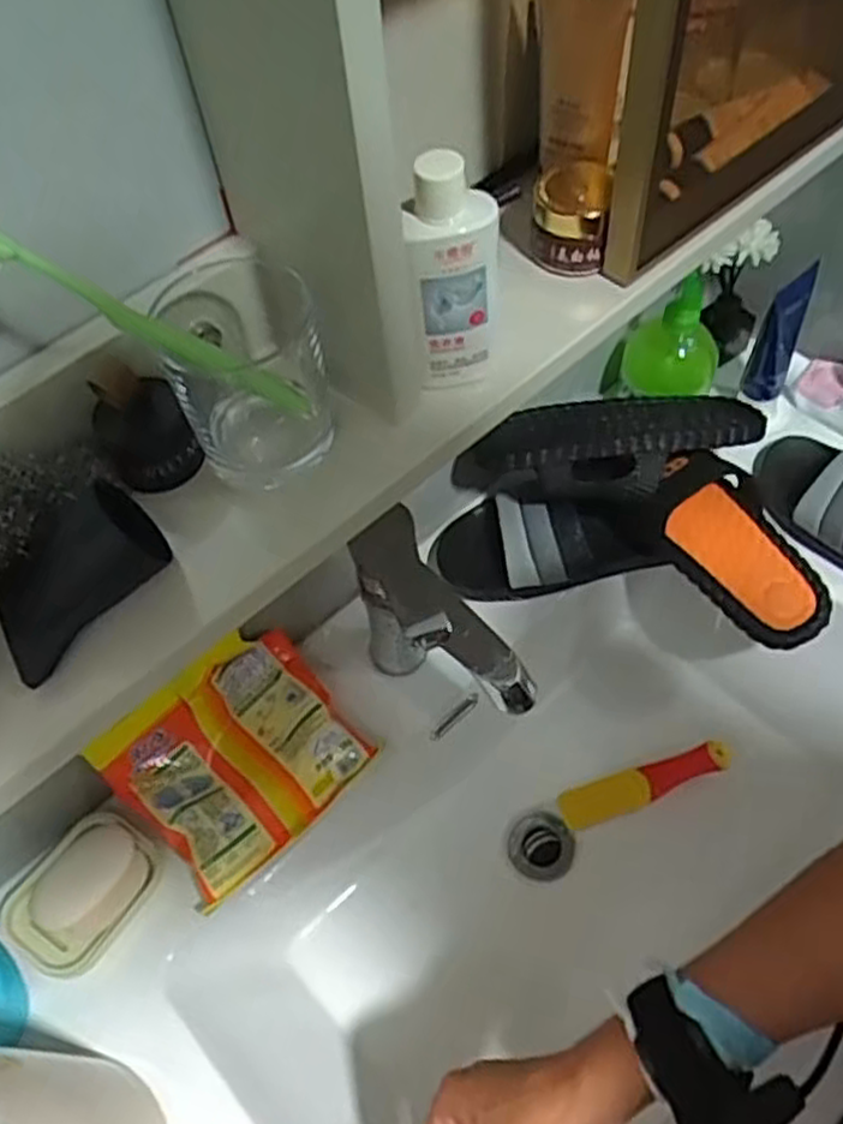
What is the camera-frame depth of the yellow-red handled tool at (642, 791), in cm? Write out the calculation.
Edges: (559, 817), (728, 753)
Physical span across the view ≈ 16.0 cm
Span in the image = sqrt((728 - 559)^2 + (817 - 753)^2) = 181 px
Focal length ≈ 870 px
Depth = focal length * physical span / span in the image = 870 * 16.0 / 181 = 76.9 cm
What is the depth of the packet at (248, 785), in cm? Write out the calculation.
Edges: (152, 827), (324, 686)
Physical span across the view ≈ 16.5 cm
Span in the image = sqrt((324 - 152)^2 + (827 - 686)^2) = 222 px
Depth = focal length * physical span / span in the image = 870 * 16.5 / 222 = 64.7 cm
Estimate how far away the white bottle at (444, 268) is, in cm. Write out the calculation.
Edges: (450, 149), (450, 387)
Physical span across the view ≈ 11.2 cm
Span in the image = 387 - 149 = 238 px
Depth = focal length * physical span / span in the image = 870 * 11.2 / 238 = 40.9 cm
